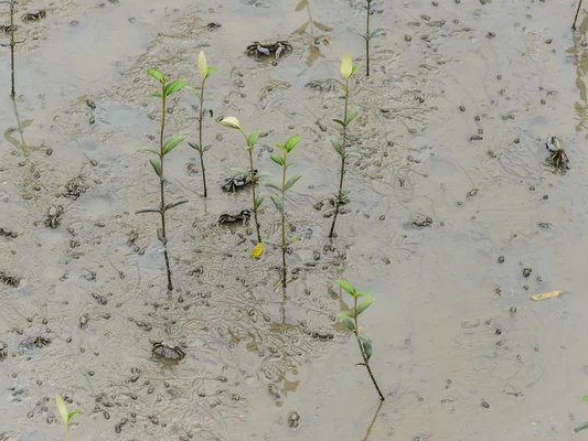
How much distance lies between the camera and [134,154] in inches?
222

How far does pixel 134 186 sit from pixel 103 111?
0.85 m

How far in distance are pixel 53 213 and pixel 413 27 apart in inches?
136

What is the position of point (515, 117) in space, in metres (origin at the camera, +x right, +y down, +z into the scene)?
(1.72, -0.80, 5.94)

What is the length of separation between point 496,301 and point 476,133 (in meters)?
1.52

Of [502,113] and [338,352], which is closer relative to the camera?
[338,352]

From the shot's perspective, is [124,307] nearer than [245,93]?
Yes

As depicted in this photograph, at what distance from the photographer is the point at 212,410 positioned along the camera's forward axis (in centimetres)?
431

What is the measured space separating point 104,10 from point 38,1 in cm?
61

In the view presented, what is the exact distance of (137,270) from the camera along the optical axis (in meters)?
4.94

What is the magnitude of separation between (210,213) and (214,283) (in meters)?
0.60

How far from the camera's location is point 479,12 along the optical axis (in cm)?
677

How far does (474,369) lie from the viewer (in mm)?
4526

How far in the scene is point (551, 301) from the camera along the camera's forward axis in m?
4.86

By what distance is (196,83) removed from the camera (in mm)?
6123

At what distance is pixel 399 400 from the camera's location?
14.3 ft

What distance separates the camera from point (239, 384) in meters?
4.42

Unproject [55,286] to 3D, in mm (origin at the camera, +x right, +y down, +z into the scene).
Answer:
(-1514, 417, 4848)

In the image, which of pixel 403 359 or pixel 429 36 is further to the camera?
pixel 429 36

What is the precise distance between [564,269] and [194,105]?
2985 millimetres

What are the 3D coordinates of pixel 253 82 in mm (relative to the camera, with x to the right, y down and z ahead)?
(-329, -1117, 6159)
